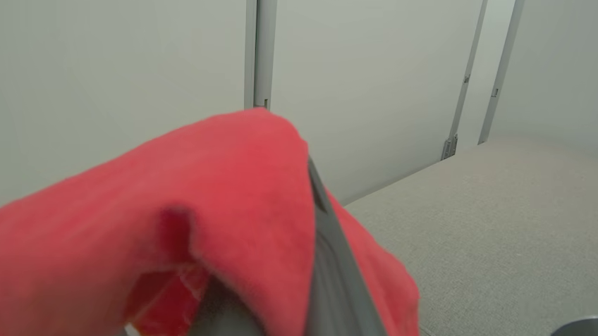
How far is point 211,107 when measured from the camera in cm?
69.4

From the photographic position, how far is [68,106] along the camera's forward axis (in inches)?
20.55

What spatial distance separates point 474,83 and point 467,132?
8.47 inches

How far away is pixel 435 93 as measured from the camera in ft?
4.251

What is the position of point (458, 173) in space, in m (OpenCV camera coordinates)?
(0.381, 0.012, 0.827)

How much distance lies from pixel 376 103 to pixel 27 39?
2.898 feet

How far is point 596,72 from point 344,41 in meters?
0.884

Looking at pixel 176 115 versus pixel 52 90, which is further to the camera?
pixel 176 115

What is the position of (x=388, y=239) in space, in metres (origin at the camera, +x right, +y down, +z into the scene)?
(0.150, 0.118, 0.588)

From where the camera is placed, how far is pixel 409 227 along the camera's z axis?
620mm

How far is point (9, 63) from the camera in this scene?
45.0 cm

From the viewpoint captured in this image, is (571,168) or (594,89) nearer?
(571,168)

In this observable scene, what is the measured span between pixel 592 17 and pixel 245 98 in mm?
1148

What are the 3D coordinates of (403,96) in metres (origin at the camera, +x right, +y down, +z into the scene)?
(0.355, -0.243, 1.159)

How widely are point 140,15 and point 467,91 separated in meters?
1.349

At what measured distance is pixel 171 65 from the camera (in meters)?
0.604

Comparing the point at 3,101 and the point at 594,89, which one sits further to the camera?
the point at 594,89

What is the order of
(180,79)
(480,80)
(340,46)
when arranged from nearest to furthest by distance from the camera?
(180,79)
(340,46)
(480,80)

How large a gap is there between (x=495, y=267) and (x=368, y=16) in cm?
67.0

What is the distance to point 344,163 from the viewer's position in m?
1.087

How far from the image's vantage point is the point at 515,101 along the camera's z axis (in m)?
1.318

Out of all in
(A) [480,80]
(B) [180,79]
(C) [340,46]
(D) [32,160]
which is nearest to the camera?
(D) [32,160]

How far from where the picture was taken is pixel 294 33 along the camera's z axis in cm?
75.5
